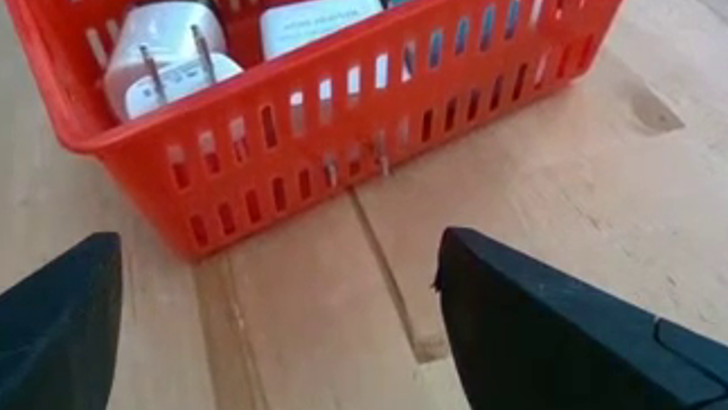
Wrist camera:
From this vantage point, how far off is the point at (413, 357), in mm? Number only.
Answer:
164
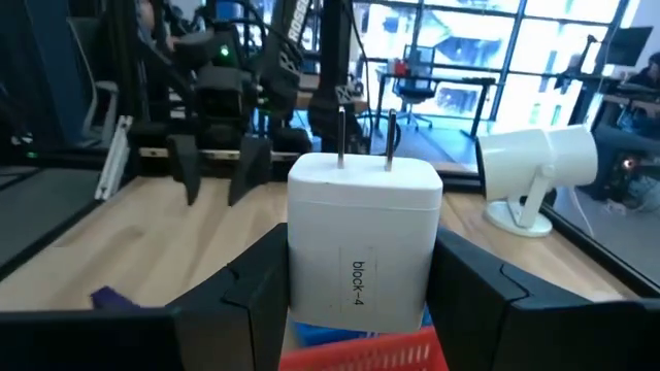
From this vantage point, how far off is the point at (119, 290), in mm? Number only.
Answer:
349
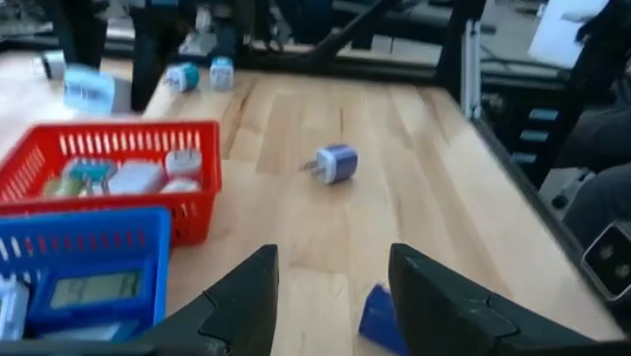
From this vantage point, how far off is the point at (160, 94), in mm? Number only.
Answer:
524
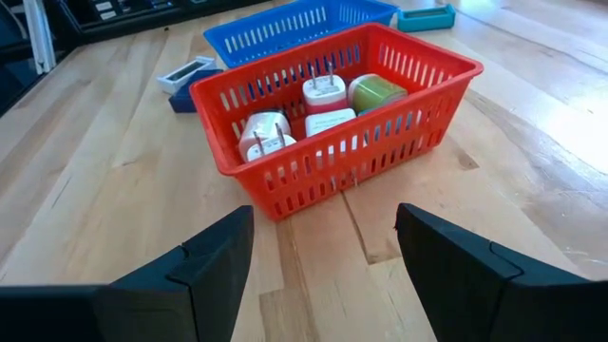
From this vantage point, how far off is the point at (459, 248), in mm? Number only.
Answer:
72
